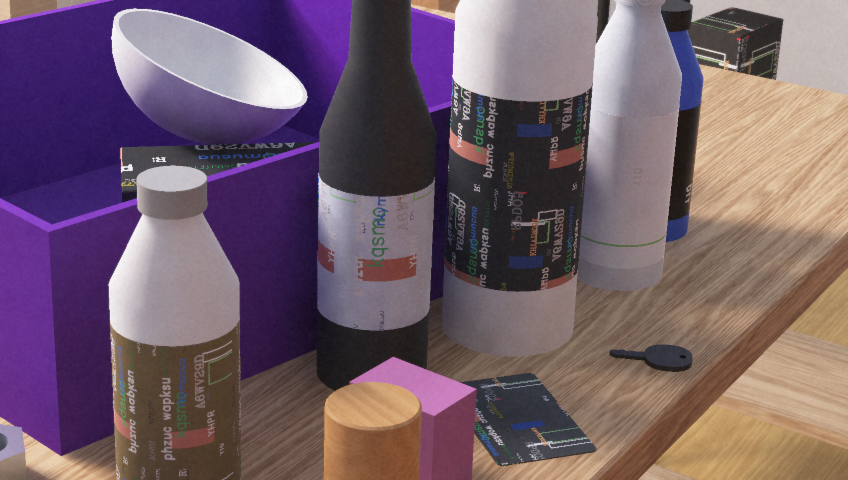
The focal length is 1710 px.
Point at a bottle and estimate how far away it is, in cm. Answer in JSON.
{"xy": [175, 339], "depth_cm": 73.7}
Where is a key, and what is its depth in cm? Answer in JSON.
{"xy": [660, 357], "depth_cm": 95.2}
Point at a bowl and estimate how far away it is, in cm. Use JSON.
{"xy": [206, 68], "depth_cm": 108.4}
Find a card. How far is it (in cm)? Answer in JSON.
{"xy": [524, 421], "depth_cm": 88.6}
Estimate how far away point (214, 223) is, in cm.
86.6
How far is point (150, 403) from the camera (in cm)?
75.0
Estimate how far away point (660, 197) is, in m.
1.022
